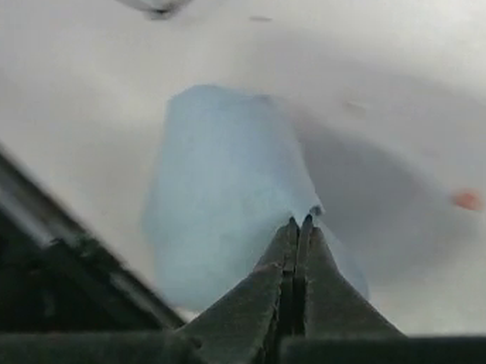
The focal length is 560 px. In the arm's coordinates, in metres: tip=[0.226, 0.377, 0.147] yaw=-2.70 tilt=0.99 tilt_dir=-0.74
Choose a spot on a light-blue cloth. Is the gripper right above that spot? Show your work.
Light-blue cloth: pixel (214, 179)
Where the gripper would land: (450, 210)
Offset right in the picture: about -0.048 m
Offset up in the picture: about 0.016 m
Picture right, in the arm's axes = (cos(yaw), sin(yaw)) = (cos(-2.70), sin(-2.70)) = (-0.904, -0.427)
Picture up, in the arm's axes = (-sin(yaw), cos(yaw)) = (0.427, -0.904)
Move = offset right * picture right + offset up * picture up = -0.048 * (-0.904, -0.427) + 0.016 * (0.427, -0.904) = (0.050, 0.006) m
Target = tip + move = (0.226, 0.377) + (0.050, 0.006) = (0.276, 0.383) m
Length of the move = sqrt(0.050^2 + 0.006^2) = 0.050 m
Lined up (within 0.02 m)? 0.050 >= 0.02, so no
